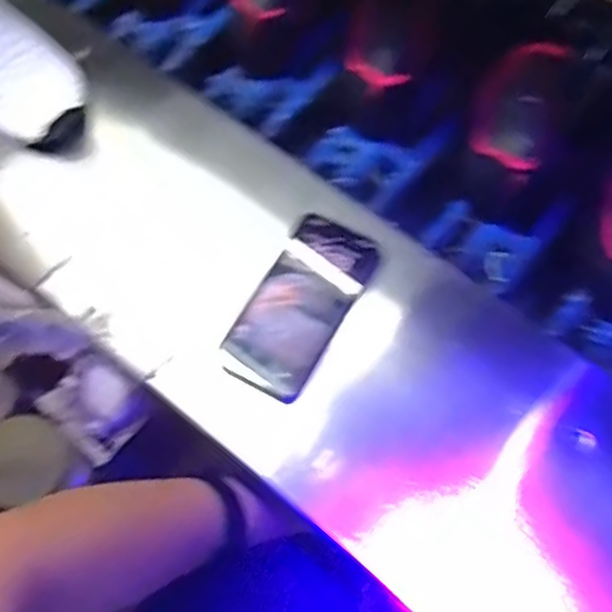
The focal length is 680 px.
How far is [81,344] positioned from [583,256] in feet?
1.494

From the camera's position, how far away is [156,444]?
61.0 cm

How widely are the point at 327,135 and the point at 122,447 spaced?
368 millimetres

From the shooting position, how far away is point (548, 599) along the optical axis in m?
0.609

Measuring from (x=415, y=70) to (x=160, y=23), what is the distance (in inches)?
12.24

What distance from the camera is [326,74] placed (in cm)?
74.0

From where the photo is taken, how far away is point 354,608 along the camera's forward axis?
66.0cm

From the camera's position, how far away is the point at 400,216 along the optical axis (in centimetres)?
66.5

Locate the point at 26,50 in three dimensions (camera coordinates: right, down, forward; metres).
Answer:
(-0.285, -0.256, 0.722)

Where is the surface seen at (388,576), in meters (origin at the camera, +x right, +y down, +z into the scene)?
(0.085, 0.281, 0.677)

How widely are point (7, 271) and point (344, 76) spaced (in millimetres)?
382

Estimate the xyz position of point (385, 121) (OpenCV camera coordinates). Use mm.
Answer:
(81, -182, 704)

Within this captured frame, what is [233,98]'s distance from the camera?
74.3cm

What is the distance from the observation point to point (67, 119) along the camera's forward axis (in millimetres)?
661

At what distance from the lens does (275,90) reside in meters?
0.741

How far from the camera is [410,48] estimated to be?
0.708 meters
